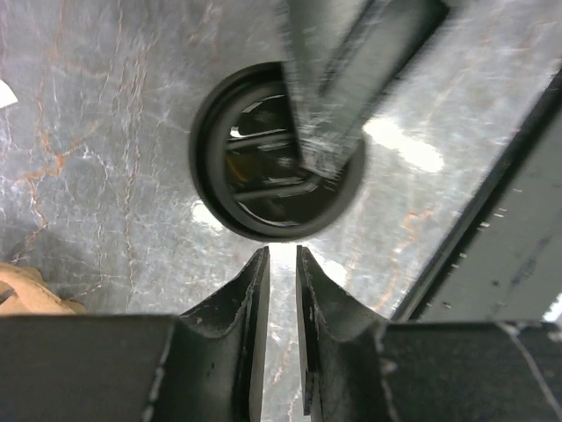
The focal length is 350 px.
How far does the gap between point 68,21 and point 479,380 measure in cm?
28.8

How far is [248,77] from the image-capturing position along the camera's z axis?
6.11 inches

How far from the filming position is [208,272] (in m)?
0.279

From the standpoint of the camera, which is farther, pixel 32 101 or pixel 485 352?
pixel 32 101

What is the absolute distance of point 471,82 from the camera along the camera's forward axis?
0.879 feet

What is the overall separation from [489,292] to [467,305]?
0.077 feet

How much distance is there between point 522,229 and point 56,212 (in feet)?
1.264

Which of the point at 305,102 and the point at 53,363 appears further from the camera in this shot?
the point at 305,102

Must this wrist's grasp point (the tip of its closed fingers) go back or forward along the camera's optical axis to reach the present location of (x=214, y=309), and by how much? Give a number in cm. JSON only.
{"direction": "back", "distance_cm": 6.7}

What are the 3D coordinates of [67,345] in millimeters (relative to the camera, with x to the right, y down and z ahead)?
(-21, 13, 32)

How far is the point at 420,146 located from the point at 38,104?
0.923ft

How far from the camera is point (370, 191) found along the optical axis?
0.917 ft

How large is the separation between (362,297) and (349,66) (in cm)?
22.3

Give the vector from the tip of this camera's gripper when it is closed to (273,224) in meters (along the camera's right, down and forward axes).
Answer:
(-0.004, -0.013, 0.017)

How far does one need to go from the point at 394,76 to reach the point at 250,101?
0.060m

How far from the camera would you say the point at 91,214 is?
25.6 centimetres

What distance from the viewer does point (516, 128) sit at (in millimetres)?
284

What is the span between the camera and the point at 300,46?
122mm

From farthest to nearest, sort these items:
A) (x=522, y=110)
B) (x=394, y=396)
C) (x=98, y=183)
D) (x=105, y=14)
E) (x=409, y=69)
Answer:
(x=522, y=110), (x=98, y=183), (x=105, y=14), (x=409, y=69), (x=394, y=396)

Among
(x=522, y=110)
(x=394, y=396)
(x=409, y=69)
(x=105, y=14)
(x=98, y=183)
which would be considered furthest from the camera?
(x=522, y=110)

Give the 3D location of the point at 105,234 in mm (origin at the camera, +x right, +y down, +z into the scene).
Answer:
(-138, 17, 261)

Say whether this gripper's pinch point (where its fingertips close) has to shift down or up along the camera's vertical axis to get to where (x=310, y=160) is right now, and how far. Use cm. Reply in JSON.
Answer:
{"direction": "up", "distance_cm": 4.1}

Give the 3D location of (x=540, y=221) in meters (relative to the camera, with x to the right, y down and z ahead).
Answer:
(0.227, 0.009, 0.305)

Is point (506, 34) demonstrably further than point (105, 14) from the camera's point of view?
Yes

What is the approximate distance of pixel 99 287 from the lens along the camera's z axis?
0.271 metres

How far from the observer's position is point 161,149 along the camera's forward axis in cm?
25.1

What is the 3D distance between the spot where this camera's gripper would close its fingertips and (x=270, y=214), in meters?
0.023
